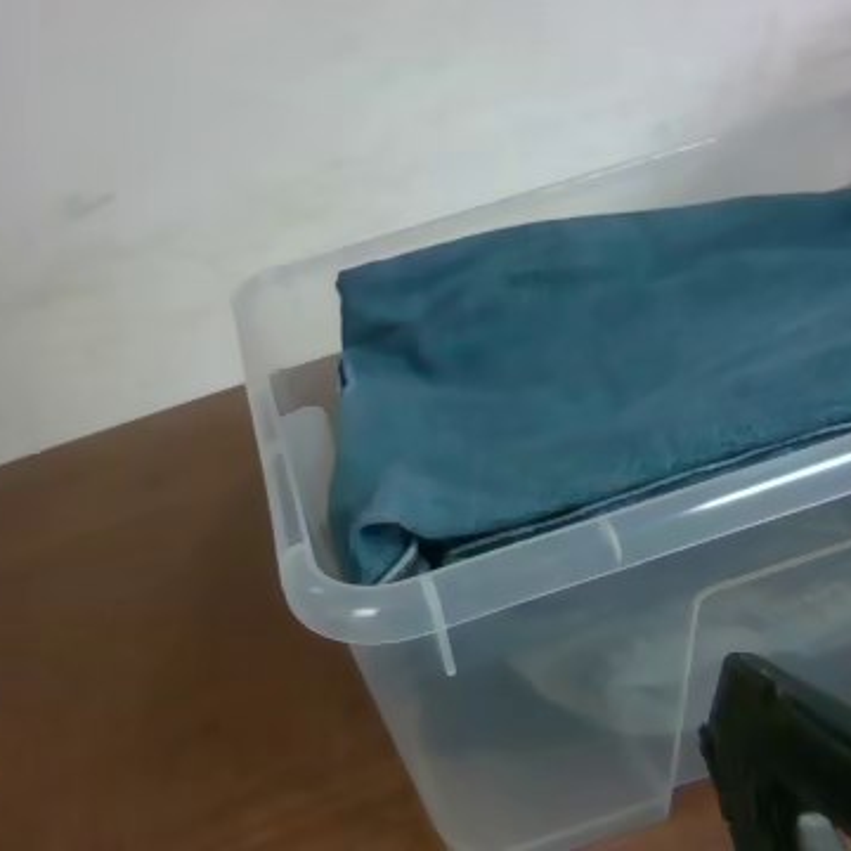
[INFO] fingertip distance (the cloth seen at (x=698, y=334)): 9.8 in
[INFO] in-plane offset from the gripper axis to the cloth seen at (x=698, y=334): 5.3 in to the right and 0.9 in down
